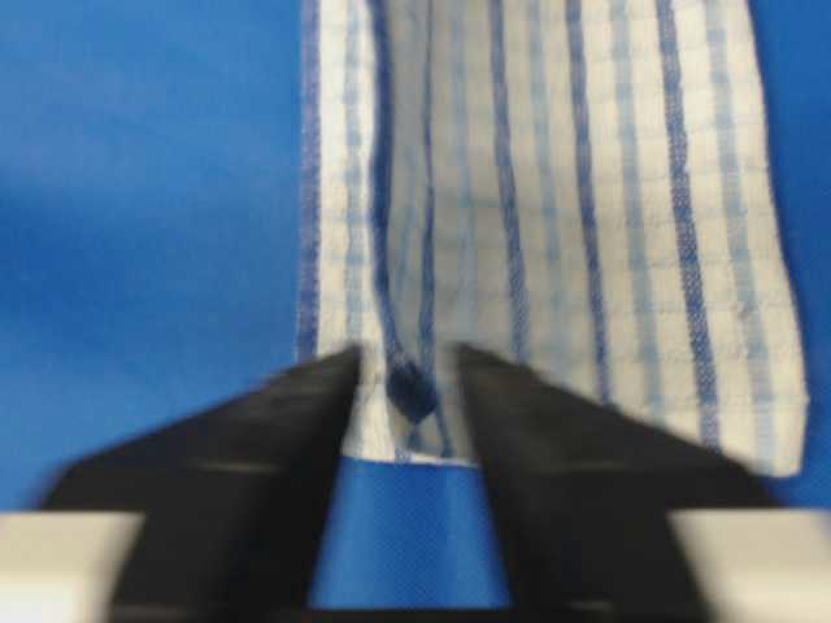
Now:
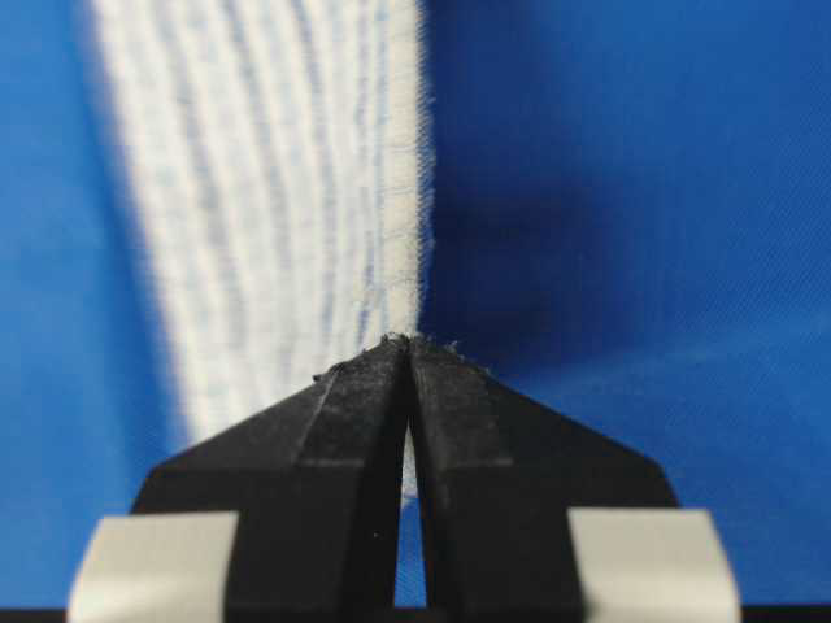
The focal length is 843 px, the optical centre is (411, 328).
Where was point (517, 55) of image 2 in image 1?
out of view
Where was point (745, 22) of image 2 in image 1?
out of view
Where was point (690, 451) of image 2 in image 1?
out of view
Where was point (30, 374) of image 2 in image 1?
[289, 240]
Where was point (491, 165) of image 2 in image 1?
out of view
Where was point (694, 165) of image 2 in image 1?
out of view
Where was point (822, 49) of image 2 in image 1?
out of view
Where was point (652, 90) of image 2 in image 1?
out of view
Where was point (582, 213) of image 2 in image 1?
out of view
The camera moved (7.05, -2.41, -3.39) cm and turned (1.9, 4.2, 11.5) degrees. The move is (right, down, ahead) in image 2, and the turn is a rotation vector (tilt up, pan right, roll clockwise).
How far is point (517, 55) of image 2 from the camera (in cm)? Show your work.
Same point in image 1: out of view, so can't triangulate
Estimated depth ~ 28.9 cm
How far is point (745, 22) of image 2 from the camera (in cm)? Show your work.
Same point in image 1: out of view, so can't triangulate
Estimated depth ~ 28.3 cm
